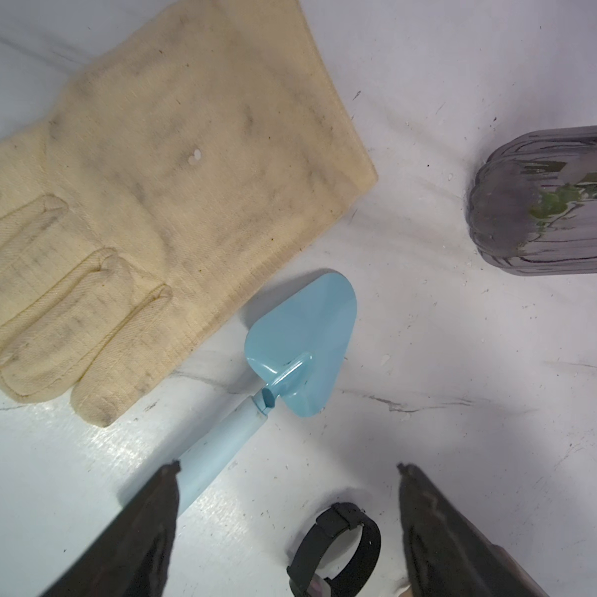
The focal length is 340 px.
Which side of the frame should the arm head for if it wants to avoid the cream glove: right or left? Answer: Right.
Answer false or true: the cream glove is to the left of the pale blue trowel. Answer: True.
